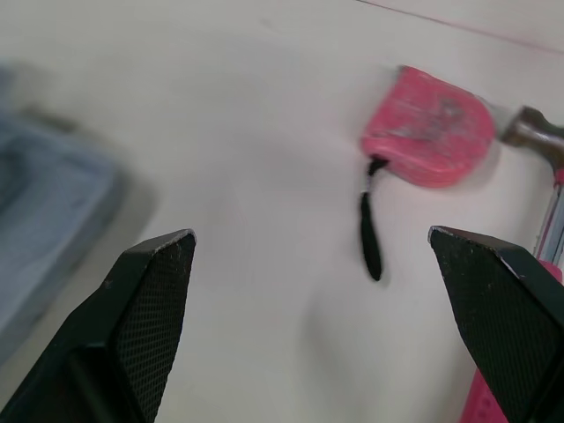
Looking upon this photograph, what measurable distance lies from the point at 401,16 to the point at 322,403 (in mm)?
245

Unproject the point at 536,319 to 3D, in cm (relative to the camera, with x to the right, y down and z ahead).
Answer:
(4.5, 1.9, 6.1)

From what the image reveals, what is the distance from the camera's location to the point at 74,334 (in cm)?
5.7

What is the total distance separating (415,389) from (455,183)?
0.10m

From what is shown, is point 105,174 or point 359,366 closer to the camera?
point 359,366

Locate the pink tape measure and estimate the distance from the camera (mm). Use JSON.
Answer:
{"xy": [433, 127], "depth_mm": 176}

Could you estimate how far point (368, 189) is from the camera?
0.18m

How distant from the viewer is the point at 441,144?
0.17m

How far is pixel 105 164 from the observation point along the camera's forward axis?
6.69 inches

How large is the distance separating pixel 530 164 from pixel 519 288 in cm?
15.3

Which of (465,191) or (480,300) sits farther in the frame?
(465,191)

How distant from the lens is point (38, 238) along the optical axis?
0.17m

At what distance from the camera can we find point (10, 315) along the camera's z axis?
142mm

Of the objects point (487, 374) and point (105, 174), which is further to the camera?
point (105, 174)

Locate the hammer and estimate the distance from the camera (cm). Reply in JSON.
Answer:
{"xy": [538, 133], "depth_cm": 17.3}

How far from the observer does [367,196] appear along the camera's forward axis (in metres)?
0.18

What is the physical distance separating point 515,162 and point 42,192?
0.828 ft

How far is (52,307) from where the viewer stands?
15.3 cm

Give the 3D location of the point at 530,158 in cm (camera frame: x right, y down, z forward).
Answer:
(13.3, -2.9, 18.5)
